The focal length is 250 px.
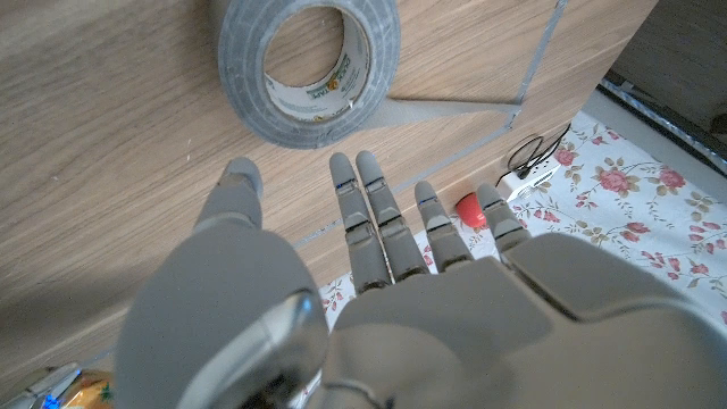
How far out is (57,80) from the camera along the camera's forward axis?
16.2 centimetres

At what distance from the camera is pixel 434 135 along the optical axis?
0.39 metres

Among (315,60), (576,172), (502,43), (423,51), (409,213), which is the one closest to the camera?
(315,60)

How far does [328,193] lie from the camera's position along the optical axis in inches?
15.02

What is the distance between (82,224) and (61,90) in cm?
13.7

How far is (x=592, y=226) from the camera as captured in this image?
0.62m

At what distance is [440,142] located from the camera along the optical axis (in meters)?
0.41

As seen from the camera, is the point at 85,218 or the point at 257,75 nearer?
the point at 257,75

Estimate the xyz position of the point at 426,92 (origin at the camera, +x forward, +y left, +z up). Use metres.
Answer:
(0.314, -0.086, 0.135)

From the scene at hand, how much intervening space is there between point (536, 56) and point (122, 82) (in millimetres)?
461

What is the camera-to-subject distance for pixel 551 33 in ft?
1.08

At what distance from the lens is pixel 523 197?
683mm

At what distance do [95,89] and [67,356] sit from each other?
47.4 centimetres

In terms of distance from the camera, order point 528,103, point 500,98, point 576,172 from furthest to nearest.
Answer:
point 576,172 → point 528,103 → point 500,98

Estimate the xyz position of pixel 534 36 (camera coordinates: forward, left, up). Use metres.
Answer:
(0.320, -0.224, 0.202)

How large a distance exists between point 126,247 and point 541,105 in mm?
657

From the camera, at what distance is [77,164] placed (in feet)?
0.67

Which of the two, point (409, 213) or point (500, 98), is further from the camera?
point (409, 213)

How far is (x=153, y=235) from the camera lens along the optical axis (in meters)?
0.29

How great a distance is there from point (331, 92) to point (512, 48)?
0.25 m

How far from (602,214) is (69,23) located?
920mm

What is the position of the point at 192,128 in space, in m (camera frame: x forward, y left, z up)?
(0.222, 0.145, 0.066)
